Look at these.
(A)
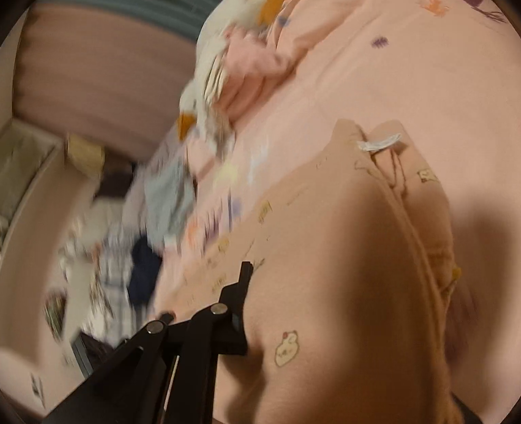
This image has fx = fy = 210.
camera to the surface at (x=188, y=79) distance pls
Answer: ~1025 millimetres
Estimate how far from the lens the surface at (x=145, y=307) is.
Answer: ~683 millimetres
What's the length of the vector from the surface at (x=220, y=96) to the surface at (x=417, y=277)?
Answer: ~405 millimetres
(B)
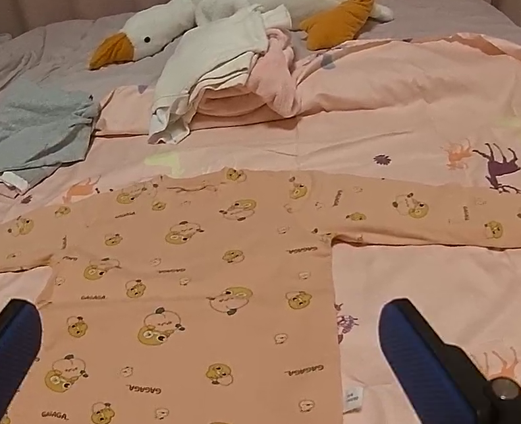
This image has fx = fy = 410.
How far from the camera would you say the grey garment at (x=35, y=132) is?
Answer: ~708 millimetres
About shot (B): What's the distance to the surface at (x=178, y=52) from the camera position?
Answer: ~743 millimetres
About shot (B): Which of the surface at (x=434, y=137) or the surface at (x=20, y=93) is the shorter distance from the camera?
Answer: the surface at (x=434, y=137)
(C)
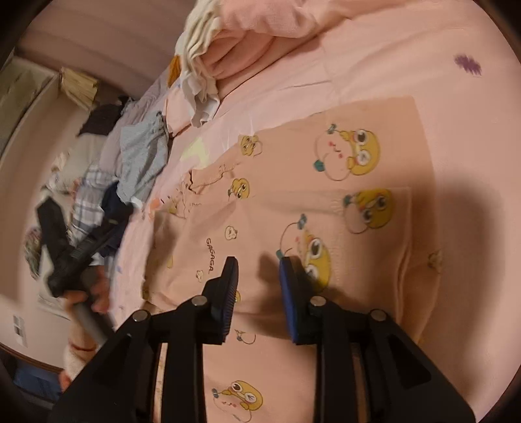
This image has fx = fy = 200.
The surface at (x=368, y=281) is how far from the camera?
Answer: ~84 millimetres
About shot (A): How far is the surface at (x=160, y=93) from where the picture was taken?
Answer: ~1069 millimetres
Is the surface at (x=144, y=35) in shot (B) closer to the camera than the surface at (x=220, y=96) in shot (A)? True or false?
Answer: false
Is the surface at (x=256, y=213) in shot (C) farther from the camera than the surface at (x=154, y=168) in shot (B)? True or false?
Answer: false
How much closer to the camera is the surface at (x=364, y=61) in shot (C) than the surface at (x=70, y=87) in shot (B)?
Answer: 681 millimetres
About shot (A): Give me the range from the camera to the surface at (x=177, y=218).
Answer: ~554 millimetres
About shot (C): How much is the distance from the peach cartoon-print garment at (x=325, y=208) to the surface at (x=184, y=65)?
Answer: ~290 millimetres
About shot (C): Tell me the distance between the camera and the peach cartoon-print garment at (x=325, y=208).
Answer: ~116 millimetres
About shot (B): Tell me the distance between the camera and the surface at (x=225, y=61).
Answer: ~642 millimetres
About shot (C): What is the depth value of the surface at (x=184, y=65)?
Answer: ~225 millimetres
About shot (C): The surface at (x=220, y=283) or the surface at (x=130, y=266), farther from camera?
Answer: the surface at (x=130, y=266)
